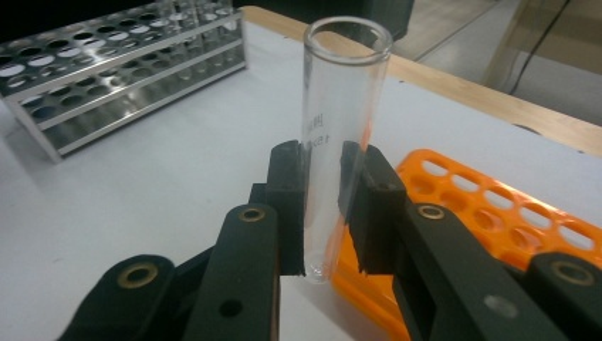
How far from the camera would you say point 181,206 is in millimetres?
255

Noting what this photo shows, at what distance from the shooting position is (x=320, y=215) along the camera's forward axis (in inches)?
3.42

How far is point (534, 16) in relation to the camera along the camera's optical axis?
1.17m

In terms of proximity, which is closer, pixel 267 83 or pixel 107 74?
pixel 107 74

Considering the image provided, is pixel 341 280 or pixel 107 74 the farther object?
pixel 107 74

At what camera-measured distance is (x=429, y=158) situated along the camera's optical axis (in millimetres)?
229

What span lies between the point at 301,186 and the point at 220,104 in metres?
0.30

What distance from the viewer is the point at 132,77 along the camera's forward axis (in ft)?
1.00

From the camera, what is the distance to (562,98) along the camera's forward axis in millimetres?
1599

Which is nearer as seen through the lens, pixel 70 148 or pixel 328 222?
pixel 328 222

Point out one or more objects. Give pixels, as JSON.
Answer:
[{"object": "clear glass tube", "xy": [338, 135]}]

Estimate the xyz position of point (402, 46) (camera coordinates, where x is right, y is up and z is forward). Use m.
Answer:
(0.668, 0.813, 2.016)

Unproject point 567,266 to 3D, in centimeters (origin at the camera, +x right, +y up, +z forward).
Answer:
(5.3, -1.9, 6.1)

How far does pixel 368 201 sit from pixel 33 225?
0.28 m

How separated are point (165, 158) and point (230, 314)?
27.0cm

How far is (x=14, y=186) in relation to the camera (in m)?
0.27

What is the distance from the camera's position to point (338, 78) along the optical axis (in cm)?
6.3

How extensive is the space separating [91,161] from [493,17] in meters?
2.99
